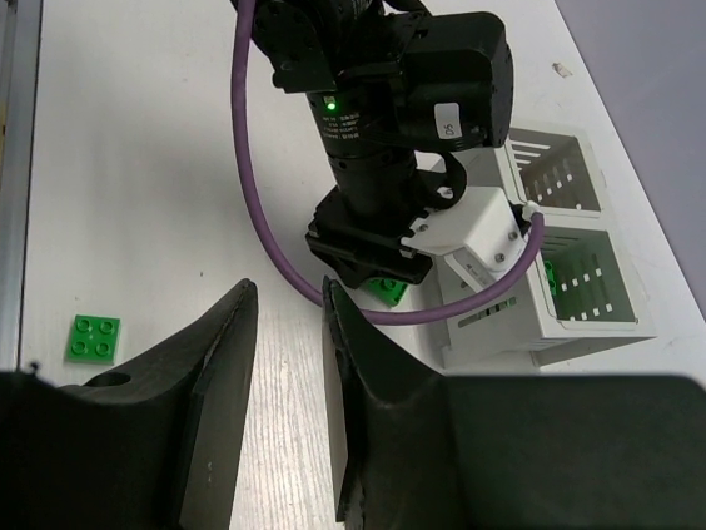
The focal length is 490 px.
[request] Do you know how wide the small green brick at (93, 335) is (cm)? Leave out the unit.
[reply] 3.2
[request] So how far away from us is the small green brick at (93, 335) in this picture (cm)? Leave out the unit.
[reply] 35.7
